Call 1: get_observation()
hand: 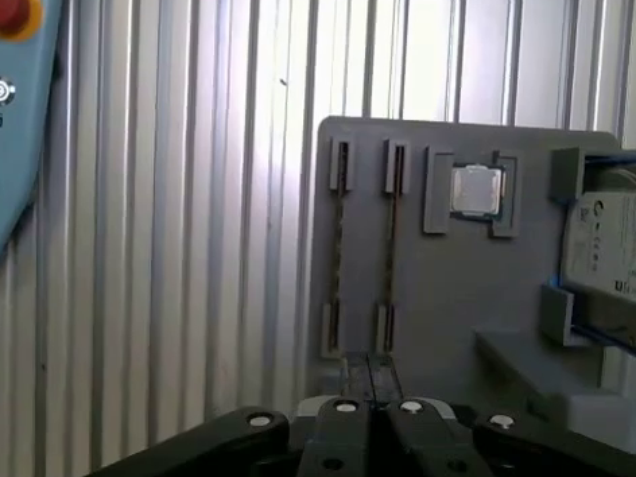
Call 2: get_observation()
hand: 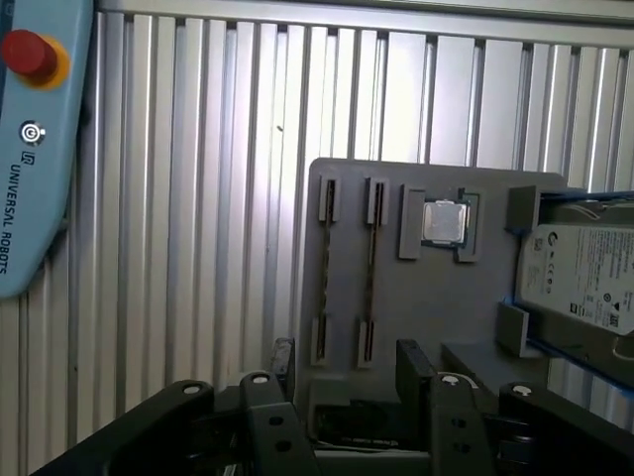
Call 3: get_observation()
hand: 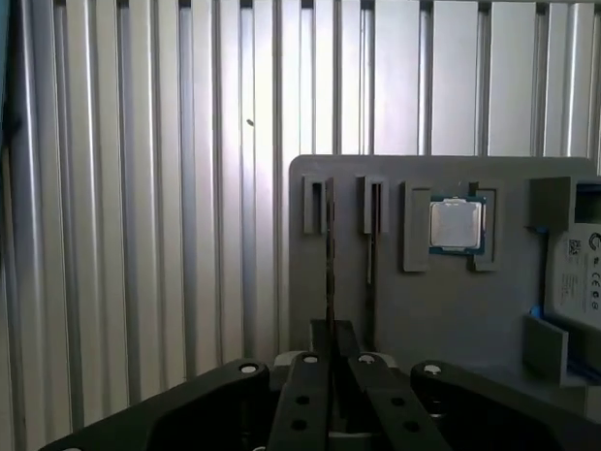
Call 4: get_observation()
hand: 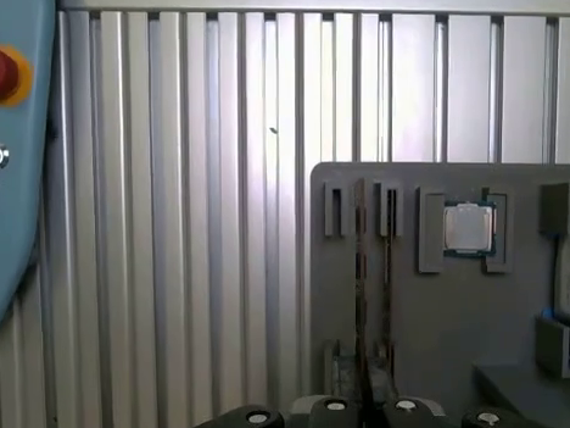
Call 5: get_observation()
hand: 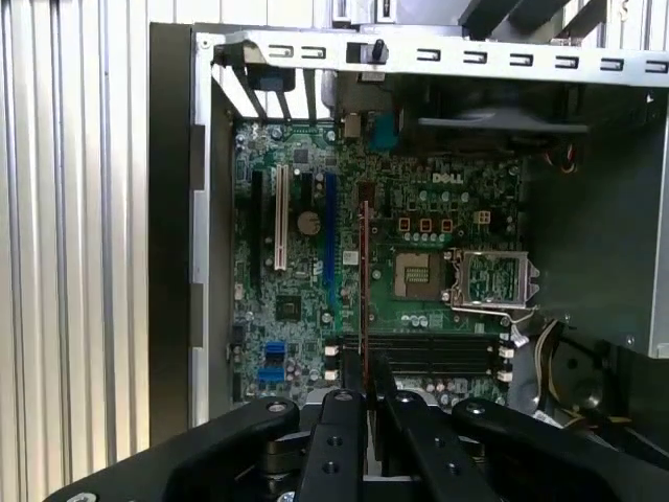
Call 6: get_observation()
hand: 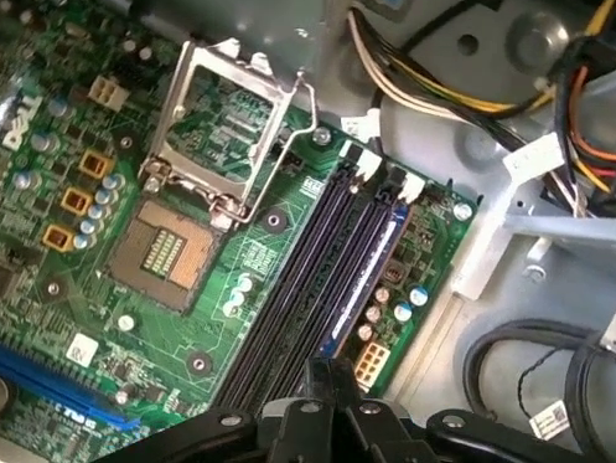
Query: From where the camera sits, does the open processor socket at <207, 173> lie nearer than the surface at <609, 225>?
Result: No.
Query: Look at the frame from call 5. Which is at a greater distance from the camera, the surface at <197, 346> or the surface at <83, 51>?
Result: The surface at <83, 51>.
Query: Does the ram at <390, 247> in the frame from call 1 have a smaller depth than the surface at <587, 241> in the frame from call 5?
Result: No.
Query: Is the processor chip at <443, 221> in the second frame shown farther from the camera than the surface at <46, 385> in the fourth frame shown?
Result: No.
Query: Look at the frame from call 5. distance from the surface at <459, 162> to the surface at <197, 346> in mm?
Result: About 261 mm.
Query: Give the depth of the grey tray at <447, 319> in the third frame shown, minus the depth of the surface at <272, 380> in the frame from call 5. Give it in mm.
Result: -100 mm.
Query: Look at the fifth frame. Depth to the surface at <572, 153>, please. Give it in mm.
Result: About 288 mm.
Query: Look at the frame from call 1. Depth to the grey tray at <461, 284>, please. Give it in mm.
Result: About 366 mm.
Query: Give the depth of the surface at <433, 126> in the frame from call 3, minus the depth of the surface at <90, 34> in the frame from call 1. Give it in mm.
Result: -99 mm.
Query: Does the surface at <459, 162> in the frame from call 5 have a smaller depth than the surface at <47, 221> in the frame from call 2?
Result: No.
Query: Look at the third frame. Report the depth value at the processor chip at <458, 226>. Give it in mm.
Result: About 244 mm.
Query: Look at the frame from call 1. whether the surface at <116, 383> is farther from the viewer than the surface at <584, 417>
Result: Yes.
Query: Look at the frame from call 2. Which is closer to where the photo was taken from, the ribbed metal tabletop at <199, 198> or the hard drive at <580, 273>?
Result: The hard drive.
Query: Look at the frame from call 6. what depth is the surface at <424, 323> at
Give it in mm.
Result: About 236 mm.
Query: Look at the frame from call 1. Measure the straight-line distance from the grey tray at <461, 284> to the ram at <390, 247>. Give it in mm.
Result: About 57 mm.
